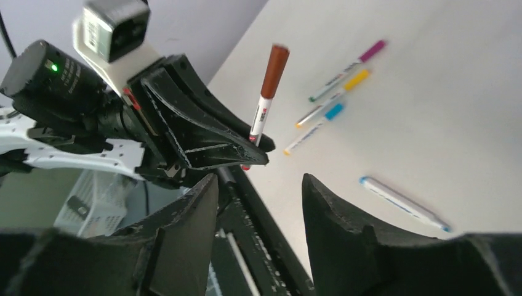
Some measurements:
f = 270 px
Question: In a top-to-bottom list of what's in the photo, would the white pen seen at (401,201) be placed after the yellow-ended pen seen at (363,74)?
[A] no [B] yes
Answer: [B]

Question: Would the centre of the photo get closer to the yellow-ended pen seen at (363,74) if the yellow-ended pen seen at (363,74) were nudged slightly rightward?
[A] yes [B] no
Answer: [B]

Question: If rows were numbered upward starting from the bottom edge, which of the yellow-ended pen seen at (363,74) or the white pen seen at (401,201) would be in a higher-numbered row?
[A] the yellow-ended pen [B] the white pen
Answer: [A]

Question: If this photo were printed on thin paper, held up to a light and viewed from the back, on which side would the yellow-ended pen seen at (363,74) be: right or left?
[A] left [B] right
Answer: [A]

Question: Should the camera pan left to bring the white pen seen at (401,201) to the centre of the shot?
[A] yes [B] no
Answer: [B]

